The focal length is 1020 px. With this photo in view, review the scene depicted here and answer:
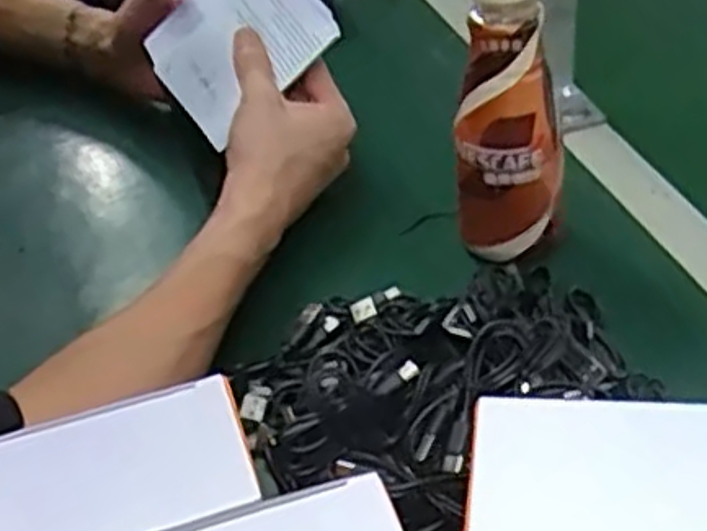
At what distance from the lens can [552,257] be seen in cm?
56.5

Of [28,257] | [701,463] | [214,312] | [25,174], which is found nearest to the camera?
[701,463]

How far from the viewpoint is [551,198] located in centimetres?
54.9

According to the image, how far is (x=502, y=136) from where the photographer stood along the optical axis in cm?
53.3

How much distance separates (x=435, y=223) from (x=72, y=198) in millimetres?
241

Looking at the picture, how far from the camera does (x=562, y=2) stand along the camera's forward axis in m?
0.67

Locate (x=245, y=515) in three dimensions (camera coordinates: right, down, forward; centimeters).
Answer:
(-3.4, 7.9, 31.7)

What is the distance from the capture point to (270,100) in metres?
0.61

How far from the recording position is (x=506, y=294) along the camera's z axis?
0.52 m

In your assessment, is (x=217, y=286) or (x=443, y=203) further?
(x=443, y=203)

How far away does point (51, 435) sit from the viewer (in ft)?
1.15

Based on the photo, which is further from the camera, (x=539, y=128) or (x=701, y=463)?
(x=539, y=128)

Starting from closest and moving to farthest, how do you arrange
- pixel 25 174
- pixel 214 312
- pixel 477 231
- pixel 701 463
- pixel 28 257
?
1. pixel 701 463
2. pixel 214 312
3. pixel 477 231
4. pixel 28 257
5. pixel 25 174

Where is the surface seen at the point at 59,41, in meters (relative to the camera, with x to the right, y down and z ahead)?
(-0.209, -0.158, 0.747)

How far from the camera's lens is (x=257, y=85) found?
0.61 meters

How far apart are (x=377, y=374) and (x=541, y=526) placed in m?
0.16

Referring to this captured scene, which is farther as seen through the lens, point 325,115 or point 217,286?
point 325,115

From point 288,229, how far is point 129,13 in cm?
20.0

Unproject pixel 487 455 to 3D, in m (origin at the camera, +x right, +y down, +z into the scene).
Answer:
(0.043, 0.060, 0.321)

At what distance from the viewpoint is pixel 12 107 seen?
30.07 inches

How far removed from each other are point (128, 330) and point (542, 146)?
0.751 feet

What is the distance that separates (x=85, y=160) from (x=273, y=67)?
17.0cm

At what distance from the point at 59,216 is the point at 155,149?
0.12m
